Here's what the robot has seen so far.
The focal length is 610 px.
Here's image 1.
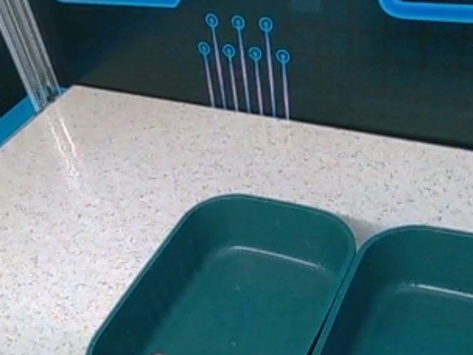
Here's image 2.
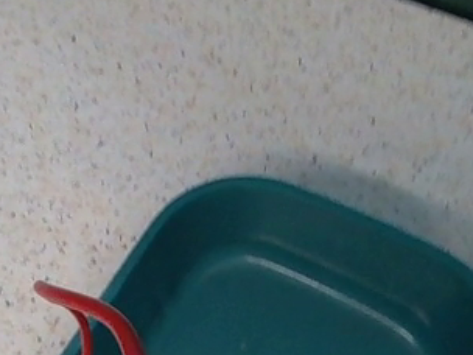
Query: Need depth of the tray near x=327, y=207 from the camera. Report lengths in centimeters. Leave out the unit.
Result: 28.8
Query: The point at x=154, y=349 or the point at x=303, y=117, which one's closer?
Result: point at x=154, y=349
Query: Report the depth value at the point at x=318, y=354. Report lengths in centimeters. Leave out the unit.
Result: 31.2
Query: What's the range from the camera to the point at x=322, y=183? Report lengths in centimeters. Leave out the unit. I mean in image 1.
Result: 69.4
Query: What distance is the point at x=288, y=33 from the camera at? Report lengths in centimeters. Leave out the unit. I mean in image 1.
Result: 72.9
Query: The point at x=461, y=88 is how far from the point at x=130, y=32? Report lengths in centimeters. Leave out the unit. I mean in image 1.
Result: 42.5
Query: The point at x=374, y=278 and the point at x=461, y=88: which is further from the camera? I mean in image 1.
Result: point at x=461, y=88
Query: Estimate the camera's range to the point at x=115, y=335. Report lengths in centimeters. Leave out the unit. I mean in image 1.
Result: 50.1
